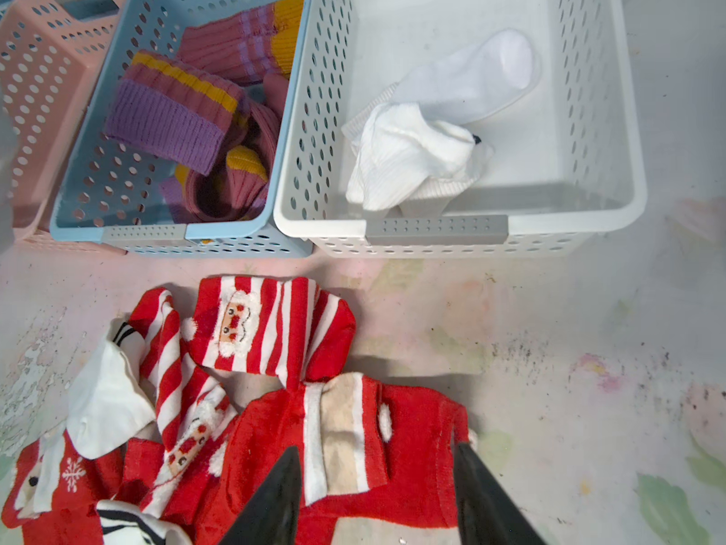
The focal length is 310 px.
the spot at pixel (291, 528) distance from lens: 81 mm
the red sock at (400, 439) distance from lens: 218 mm
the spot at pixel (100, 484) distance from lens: 266 mm
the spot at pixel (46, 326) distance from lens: 356 mm
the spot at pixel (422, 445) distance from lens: 211 mm
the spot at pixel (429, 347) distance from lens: 240 mm
